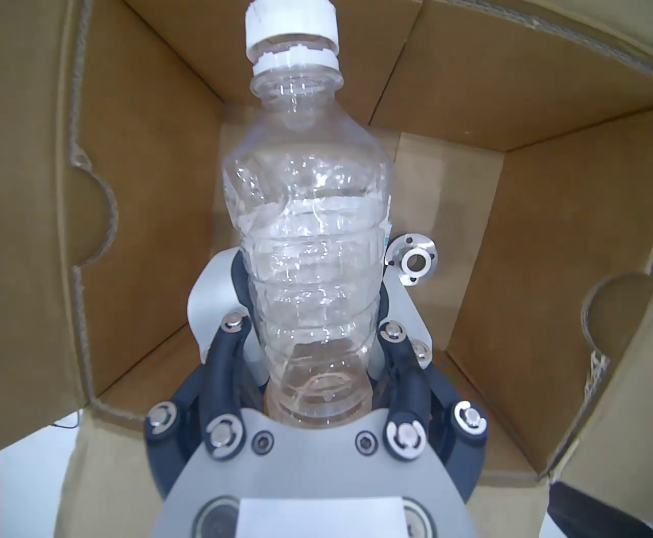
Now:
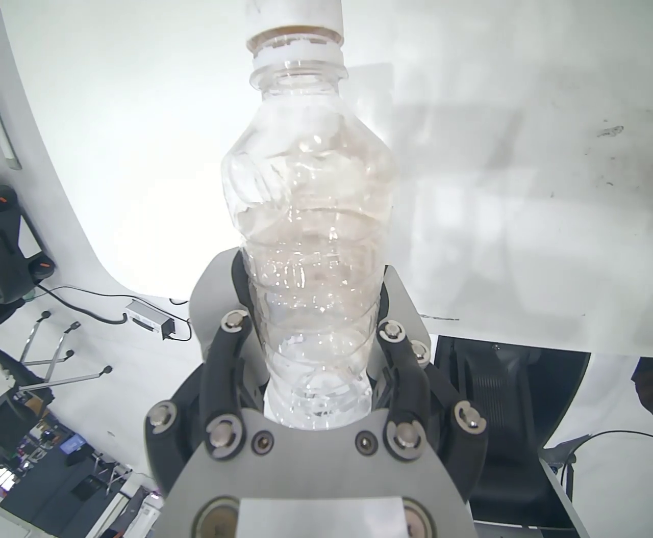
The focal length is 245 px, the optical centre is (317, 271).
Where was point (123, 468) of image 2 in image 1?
out of view
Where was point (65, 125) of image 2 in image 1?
out of view
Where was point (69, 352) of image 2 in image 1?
out of view
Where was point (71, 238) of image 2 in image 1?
out of view
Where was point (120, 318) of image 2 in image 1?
out of view
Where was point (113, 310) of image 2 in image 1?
out of view
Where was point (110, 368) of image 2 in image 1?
out of view
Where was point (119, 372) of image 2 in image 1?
out of view
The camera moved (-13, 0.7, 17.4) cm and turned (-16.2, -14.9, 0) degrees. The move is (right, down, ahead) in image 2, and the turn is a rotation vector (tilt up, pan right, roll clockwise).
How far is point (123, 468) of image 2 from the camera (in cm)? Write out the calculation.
Match in image 1: out of view, so can't triangulate
Estimated depth: about 337.9 cm
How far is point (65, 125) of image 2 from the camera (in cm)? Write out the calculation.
Match in image 1: out of view, so can't triangulate
Estimated depth: about 19.4 cm
